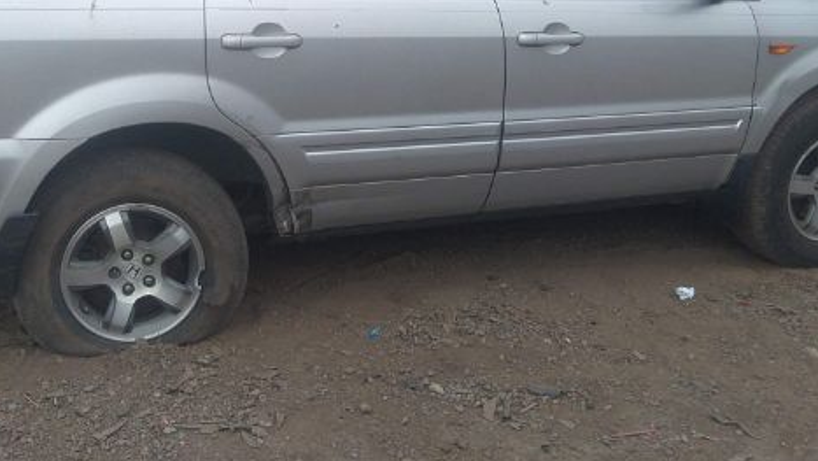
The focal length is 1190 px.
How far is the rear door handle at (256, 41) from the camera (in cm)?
385.0
